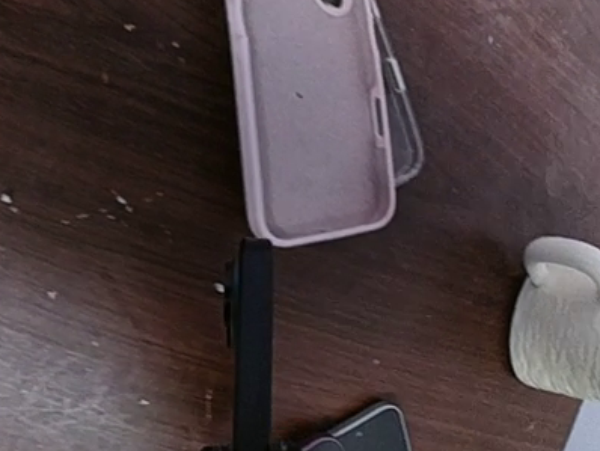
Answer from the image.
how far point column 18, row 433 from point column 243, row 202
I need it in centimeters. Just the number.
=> 14.8
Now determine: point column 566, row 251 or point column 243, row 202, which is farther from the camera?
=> point column 566, row 251
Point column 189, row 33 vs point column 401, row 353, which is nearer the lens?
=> point column 189, row 33
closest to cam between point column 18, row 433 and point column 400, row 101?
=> point column 18, row 433
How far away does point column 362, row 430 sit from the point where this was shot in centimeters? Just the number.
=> 26.7
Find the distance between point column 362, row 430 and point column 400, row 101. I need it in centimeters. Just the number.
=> 18.1
